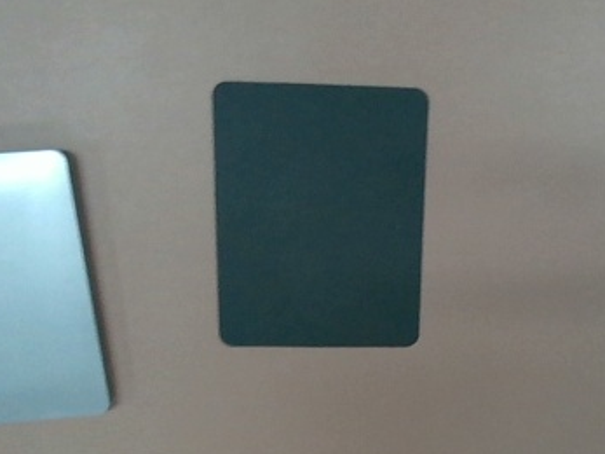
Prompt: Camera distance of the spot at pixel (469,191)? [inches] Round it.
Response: 21 inches

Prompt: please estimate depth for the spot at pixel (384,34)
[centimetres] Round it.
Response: 52 centimetres

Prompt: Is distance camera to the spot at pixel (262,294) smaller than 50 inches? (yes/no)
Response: yes

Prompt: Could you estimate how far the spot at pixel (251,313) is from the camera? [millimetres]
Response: 559 millimetres

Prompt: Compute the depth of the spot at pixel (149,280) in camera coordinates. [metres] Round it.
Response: 0.56 metres

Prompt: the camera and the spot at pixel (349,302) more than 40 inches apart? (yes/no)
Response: no

